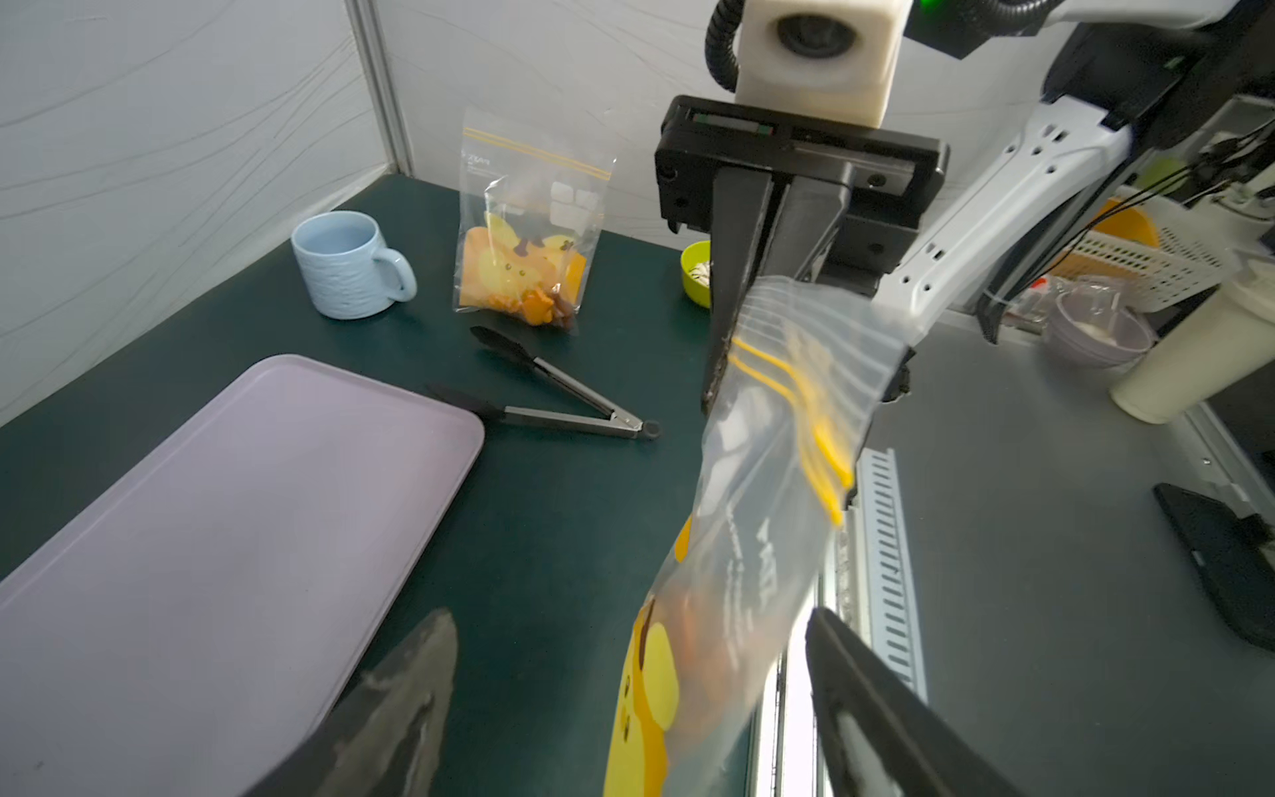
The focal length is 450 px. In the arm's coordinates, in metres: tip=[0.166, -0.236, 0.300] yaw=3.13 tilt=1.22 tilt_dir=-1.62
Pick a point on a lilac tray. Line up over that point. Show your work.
Lilac tray: pixel (192, 616)
Spot straight below the gripper: (631, 637)
Offset right in the image ≈ -0.306 m
Offset up in the image ≈ 0.082 m
Image right, in the arm's axes = (cos(yaw), sin(yaw)) = (cos(3.13), sin(3.13)) = (-1.000, 0.012)
Image up, in the arm's axes = (-sin(yaw), cos(yaw)) = (-0.012, -1.000)
Move = offset right × image right + offset up × image up = -0.306 × (-1.000, 0.012) + 0.082 × (-0.012, -1.000) = (0.305, -0.086) m
Target = tip + move = (0.166, -0.236) + (0.305, -0.086) = (0.471, -0.322) m
Length of the move = √(0.305² + (-0.086)²) = 0.317 m
Lined up to begin with (within 0.02 m)? 0.317 ≥ 0.02, so no
